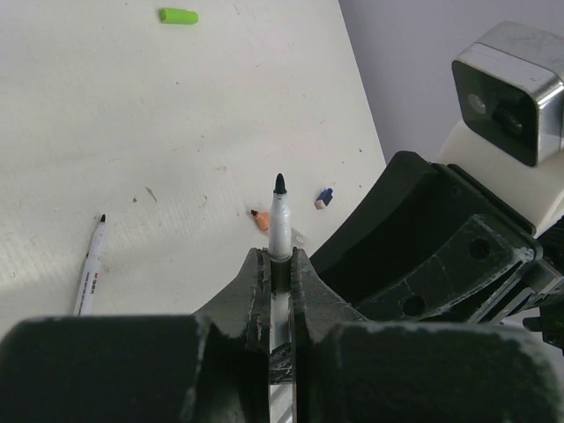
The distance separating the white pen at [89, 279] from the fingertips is 0.169 m.
